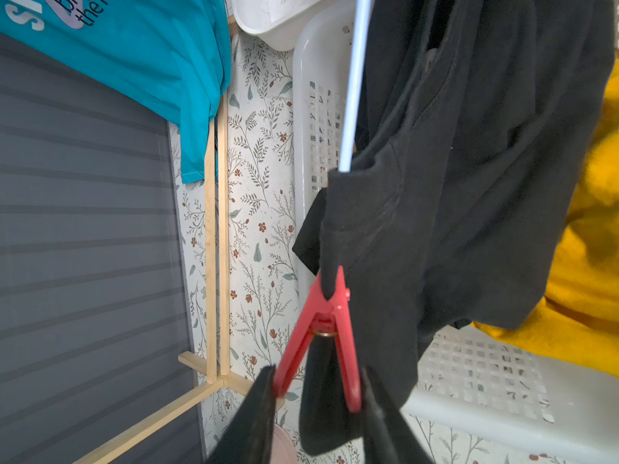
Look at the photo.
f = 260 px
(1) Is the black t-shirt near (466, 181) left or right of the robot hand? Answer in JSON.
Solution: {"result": "right"}
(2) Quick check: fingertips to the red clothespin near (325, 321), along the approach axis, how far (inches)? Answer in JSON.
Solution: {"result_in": 0.3}
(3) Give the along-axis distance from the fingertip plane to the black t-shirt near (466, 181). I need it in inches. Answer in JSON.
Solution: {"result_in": 4.5}
